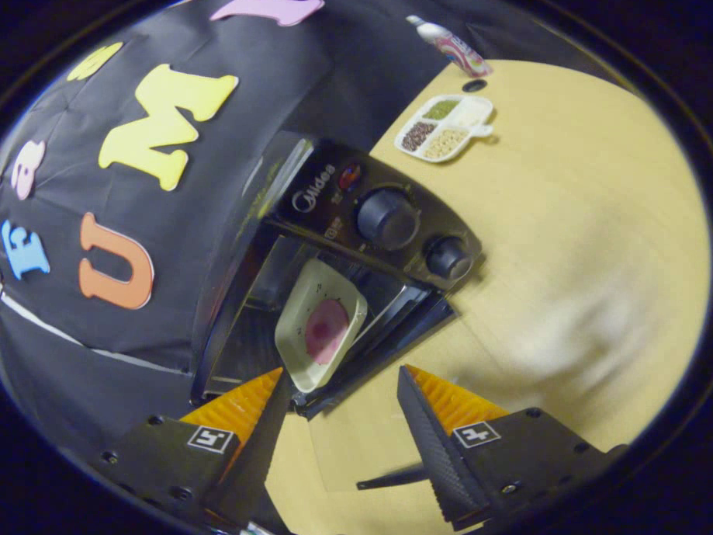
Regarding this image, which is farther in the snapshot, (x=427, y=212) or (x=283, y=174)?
(x=427, y=212)

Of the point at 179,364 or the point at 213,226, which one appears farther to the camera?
the point at 179,364

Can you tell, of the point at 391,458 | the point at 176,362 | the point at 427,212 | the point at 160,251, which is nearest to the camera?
the point at 427,212

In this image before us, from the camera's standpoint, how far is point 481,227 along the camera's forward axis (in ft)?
0.78

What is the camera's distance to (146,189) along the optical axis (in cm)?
40.7

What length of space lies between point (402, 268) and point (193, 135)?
60.4cm

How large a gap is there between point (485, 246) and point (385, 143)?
0.35 m

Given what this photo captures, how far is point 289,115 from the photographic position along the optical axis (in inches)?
17.62

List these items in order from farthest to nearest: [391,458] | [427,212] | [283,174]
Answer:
1. [391,458]
2. [427,212]
3. [283,174]

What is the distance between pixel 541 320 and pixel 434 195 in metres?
0.14

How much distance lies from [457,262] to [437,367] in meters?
0.13

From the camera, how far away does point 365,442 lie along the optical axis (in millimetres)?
238

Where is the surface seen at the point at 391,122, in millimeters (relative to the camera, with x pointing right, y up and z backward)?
(92, 393, -494)

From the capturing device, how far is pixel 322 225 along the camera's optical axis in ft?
0.42

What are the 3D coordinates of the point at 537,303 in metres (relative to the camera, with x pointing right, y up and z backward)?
(0.156, -0.033, -0.168)

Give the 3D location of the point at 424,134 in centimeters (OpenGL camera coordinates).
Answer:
(11.3, 23.9, -33.2)

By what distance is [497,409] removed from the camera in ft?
0.26

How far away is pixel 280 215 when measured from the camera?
11.7cm

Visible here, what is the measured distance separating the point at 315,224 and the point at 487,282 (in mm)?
175

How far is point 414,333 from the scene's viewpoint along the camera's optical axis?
0.750 feet

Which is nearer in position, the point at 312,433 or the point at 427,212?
the point at 427,212

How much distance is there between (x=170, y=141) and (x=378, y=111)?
20.11 inches

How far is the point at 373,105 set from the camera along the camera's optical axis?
1.508 ft
